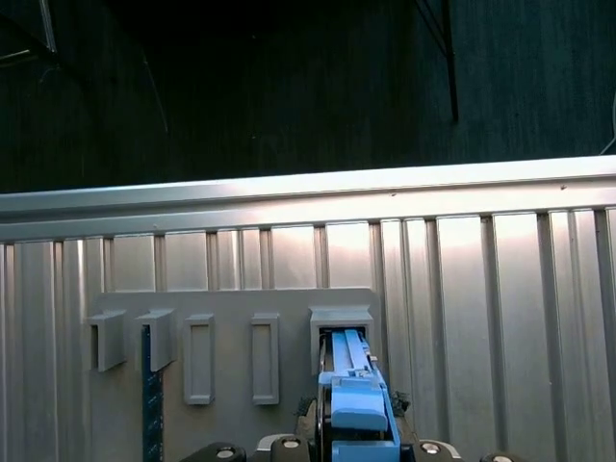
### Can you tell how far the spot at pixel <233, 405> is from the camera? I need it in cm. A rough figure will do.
26 centimetres

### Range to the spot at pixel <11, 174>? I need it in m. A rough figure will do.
1.16 metres

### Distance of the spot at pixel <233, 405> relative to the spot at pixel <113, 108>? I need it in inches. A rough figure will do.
45 inches

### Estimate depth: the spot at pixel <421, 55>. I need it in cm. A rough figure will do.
110 centimetres

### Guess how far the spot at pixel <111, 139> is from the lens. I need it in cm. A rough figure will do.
115 centimetres

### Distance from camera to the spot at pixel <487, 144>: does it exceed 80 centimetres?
yep

